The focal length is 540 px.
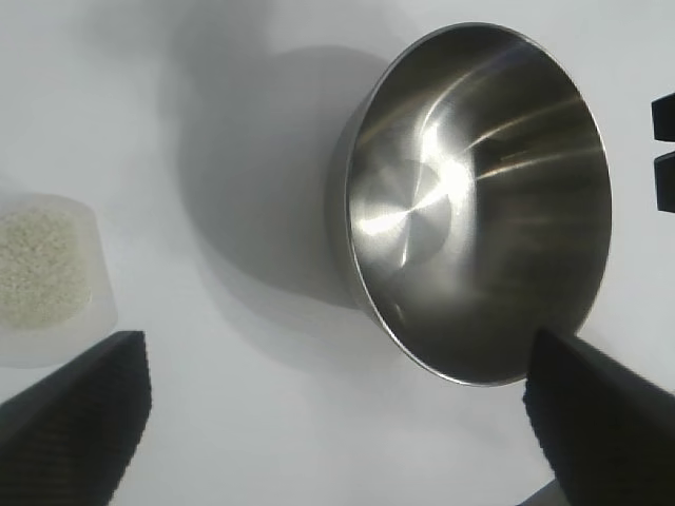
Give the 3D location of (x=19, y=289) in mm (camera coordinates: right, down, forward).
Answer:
(-178, 29, 295)

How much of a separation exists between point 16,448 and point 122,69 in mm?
291

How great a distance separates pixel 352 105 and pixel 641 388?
323 millimetres

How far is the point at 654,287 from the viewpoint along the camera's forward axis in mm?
568

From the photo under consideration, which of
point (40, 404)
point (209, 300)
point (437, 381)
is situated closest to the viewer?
point (40, 404)

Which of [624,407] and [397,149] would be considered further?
[397,149]

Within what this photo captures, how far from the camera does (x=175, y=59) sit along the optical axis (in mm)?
335

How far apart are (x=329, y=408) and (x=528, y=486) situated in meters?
0.229

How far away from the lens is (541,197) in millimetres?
377

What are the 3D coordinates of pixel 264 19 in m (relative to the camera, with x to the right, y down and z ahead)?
(-0.055, -0.143, 0.360)

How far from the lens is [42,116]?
30.2cm

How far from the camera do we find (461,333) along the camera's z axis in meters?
0.362

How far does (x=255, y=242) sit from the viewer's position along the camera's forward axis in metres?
0.362

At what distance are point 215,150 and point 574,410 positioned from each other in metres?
0.288

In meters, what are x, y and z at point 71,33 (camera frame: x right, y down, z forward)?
(-0.158, -0.116, 0.311)

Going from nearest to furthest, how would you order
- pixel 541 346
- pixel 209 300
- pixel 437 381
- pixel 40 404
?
pixel 40 404, pixel 541 346, pixel 209 300, pixel 437 381

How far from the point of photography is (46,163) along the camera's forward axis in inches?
11.89

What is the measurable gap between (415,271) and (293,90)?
0.155 meters

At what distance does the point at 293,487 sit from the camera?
385mm

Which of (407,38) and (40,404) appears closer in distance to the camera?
(40,404)

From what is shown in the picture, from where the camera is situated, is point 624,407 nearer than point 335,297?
Yes

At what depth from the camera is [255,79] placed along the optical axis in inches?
14.06

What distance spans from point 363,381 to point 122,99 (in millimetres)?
255
